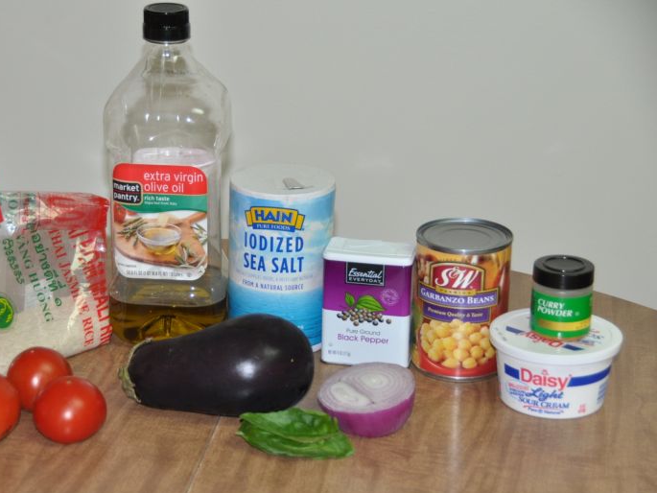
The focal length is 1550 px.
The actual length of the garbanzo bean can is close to 0.13 metres.
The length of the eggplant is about 0.15 metres.
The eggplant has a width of 0.07 metres.
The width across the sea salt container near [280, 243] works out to 0.08 metres.
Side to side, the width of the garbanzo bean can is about 0.08 metres.
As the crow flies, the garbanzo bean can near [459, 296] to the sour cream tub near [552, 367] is 0.10 metres.
